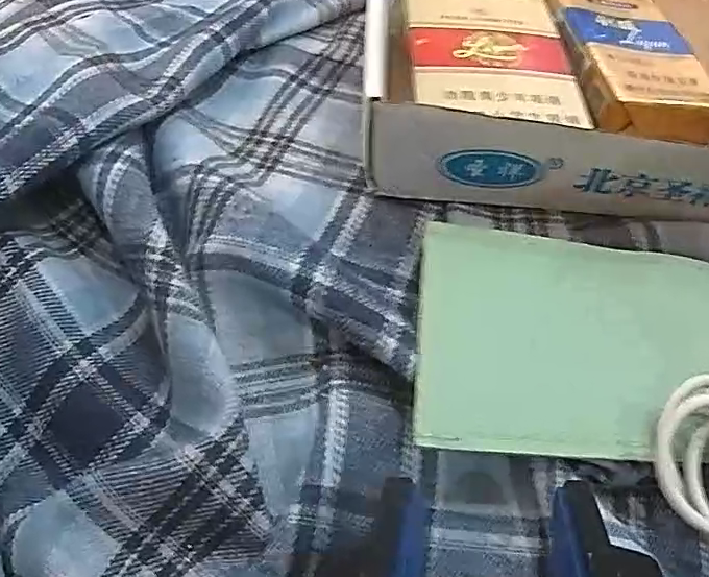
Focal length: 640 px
Comparing the open cardboard box located at (651, 185) with the flat green cloth located at (567, 357), the nearer to the camera is the flat green cloth.
Comparing pixel (150, 42) and the blue plaid shirt located at (15, 263), the more distant object is pixel (150, 42).
Looking through the camera, pixel (562, 67) is about 0.20 metres away.
Depth-wise, of pixel (669, 51) and pixel (30, 139), the nearer is pixel (30, 139).
Pixel (450, 452) sits 0.15 metres from the camera.
From the viewpoint of this photo, pixel (73, 137) is 0.17 metres away.
The depth of pixel (191, 67) is 0.21 metres.
